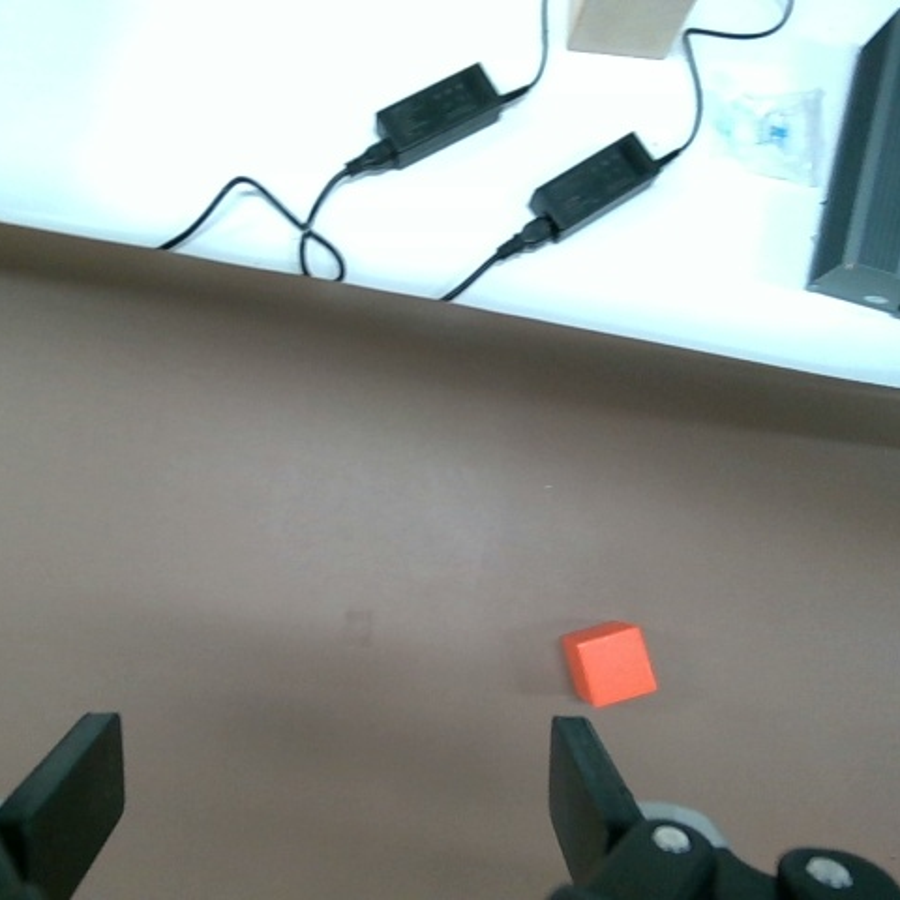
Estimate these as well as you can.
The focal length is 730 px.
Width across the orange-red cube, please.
roughly 58 millimeters
